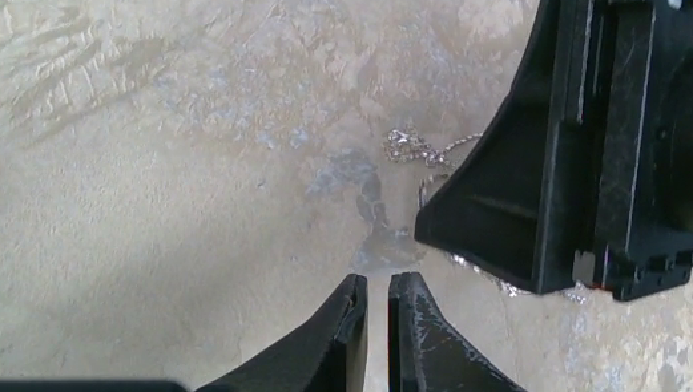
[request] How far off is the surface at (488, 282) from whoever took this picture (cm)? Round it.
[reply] I'd say 26 cm.
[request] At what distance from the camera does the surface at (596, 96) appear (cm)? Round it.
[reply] About 15 cm.
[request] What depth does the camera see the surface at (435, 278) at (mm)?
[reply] Close to 249 mm.
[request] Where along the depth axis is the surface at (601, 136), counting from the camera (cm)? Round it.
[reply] 16 cm or so.
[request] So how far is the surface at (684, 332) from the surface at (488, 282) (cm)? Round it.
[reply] I get 12 cm.
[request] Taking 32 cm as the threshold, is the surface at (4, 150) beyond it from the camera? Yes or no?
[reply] No
